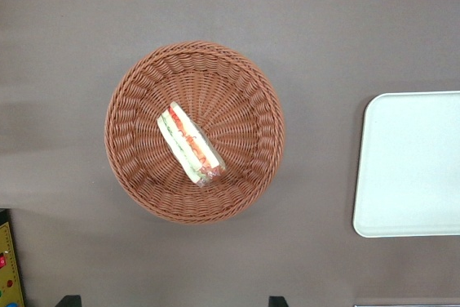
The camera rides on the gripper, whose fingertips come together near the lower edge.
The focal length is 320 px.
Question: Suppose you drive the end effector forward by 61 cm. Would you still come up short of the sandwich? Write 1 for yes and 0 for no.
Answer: 0

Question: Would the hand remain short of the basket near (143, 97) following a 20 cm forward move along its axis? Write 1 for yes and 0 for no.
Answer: 1

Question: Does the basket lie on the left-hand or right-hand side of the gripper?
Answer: left

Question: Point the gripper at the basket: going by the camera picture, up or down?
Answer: up

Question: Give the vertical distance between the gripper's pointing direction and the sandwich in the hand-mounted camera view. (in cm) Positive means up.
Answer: 8.2

